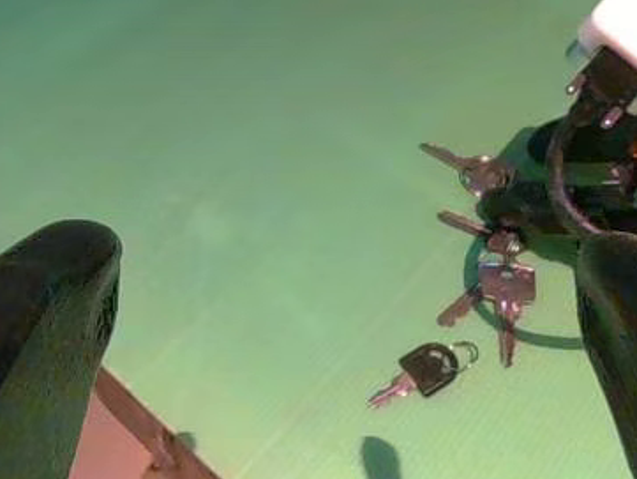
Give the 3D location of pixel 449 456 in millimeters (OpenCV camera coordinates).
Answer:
(51, 85, 289)

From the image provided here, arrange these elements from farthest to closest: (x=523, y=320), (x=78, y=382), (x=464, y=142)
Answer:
(x=464, y=142) > (x=523, y=320) > (x=78, y=382)

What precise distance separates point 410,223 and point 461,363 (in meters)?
0.078

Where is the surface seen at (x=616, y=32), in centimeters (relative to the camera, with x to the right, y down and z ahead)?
(10.4, -7.2, 25.2)

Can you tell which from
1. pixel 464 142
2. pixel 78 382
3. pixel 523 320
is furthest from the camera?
pixel 464 142

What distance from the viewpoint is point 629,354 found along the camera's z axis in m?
0.089

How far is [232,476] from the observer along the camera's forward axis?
287 millimetres

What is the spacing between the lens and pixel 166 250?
351mm

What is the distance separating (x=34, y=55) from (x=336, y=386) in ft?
0.951

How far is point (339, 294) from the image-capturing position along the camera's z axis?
1.101ft

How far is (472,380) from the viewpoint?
1.006ft

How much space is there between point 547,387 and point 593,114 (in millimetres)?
113

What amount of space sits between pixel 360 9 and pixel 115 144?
0.185 metres

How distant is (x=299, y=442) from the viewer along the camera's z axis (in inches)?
11.58

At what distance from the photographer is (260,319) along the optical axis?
12.90 inches

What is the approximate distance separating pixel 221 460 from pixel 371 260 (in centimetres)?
11.5

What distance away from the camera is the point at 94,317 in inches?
3.56

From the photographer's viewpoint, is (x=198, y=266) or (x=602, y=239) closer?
(x=602, y=239)

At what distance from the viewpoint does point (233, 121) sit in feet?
1.326

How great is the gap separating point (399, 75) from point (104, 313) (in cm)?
35.4

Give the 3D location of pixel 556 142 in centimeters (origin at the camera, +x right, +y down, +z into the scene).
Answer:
(9.3, -3.8, 28.4)

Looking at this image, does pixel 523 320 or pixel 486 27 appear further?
pixel 486 27
